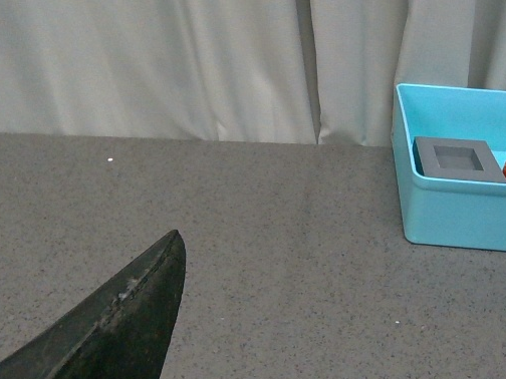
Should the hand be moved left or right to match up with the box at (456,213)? Right, I think.
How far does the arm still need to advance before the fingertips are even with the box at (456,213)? Around 270 millimeters to go.
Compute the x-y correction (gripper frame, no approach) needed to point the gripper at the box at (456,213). Move the gripper 149 millimeters right and 192 millimeters down.
